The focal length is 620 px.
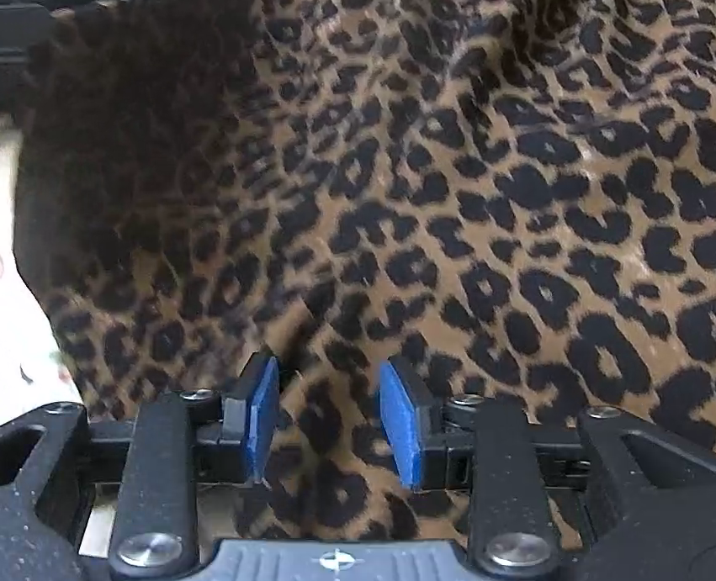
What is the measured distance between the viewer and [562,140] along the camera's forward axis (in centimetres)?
26.5

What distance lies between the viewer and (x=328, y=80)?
343 mm

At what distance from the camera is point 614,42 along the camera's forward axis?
28.8cm

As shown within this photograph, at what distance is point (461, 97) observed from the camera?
291 millimetres

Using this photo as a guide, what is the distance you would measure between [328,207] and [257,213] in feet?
0.120

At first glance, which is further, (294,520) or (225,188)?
(225,188)

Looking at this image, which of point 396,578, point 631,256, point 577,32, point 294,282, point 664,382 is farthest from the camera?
point 577,32

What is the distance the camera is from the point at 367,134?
0.986 feet

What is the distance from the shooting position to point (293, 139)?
1.082 ft

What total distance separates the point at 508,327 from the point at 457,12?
0.730 ft

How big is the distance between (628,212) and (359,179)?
0.125m

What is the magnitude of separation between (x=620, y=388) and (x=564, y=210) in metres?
0.086

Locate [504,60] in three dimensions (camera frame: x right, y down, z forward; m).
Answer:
(0.079, -0.120, 0.306)

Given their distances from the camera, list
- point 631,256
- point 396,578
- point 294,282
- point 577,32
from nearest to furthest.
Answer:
point 396,578, point 631,256, point 294,282, point 577,32

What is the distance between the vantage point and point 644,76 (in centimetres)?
27.8

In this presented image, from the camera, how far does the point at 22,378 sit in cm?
30.0

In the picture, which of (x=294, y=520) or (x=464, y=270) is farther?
(x=464, y=270)

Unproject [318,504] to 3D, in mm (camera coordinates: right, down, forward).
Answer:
(-13, 76, 211)

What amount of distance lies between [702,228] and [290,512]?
0.197 metres

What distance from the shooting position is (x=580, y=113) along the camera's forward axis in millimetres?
285

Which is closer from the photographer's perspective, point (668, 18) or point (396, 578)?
point (396, 578)

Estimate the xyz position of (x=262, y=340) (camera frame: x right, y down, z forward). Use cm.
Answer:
(-3.6, 2.0, 23.8)

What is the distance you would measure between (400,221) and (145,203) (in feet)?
0.472
